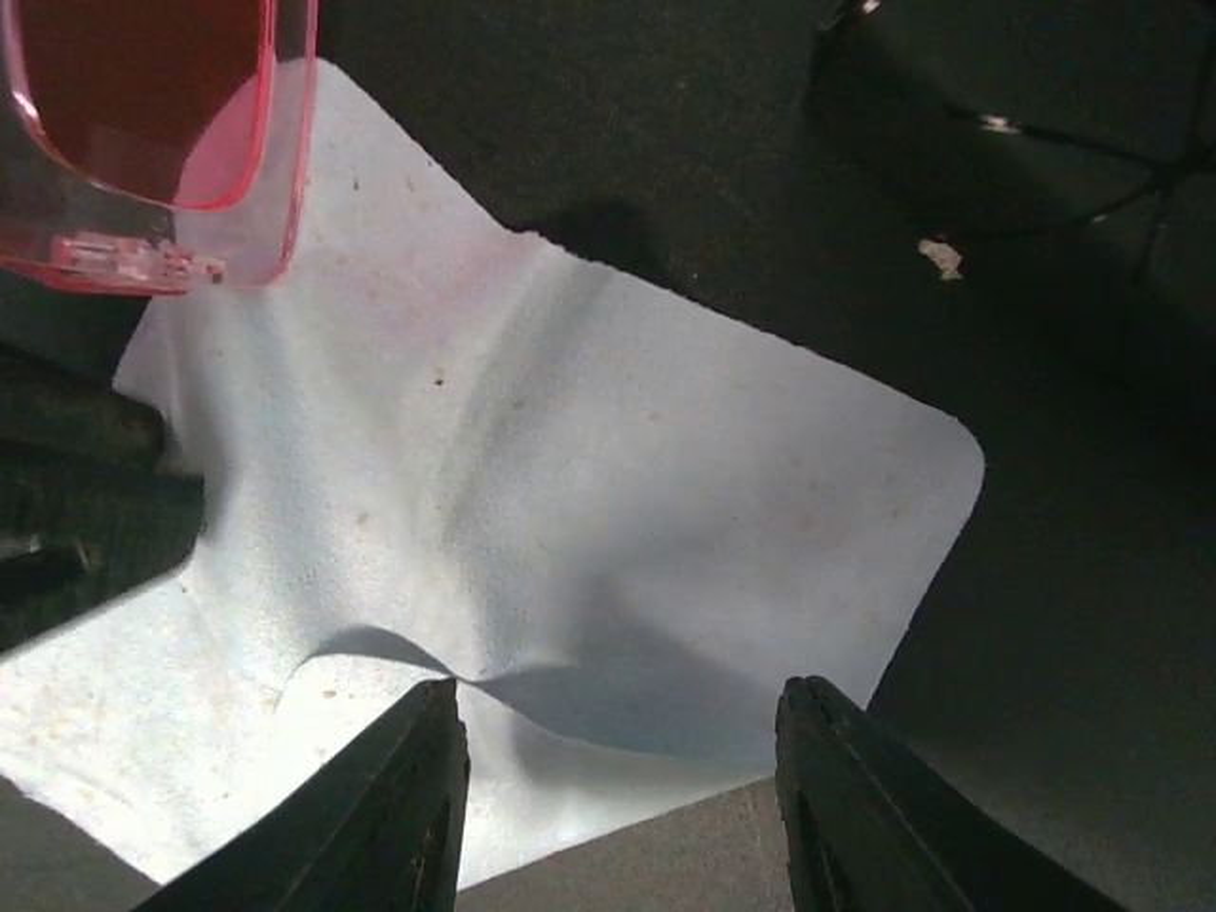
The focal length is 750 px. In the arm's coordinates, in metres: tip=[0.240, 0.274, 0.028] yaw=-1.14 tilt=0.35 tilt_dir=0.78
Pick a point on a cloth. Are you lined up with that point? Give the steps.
Cloth: at (500, 466)
Where the gripper would land: (637, 660)
Error right in the image ≈ -0.020 m
Error up in the image ≈ 0.030 m
Image right, in the arm's axes = (cos(yaw), sin(yaw)) = (cos(-1.14), sin(-1.14)) = (0.418, -0.909)
Image up, in the arm's axes = (-sin(yaw), cos(yaw)) = (0.909, 0.418)
Move = error right × image right + error up × image up = -0.020 × (0.418, -0.909) + 0.030 × (0.909, 0.418) = (0.019, 0.031) m
New position = tip + move = (0.240, 0.274) + (0.019, 0.031) = (0.259, 0.305) m
Length of the move = √(0.019² + 0.031²) = 0.036 m
Lined up (within 0.02 m)? 0.036 ≥ 0.02, so no
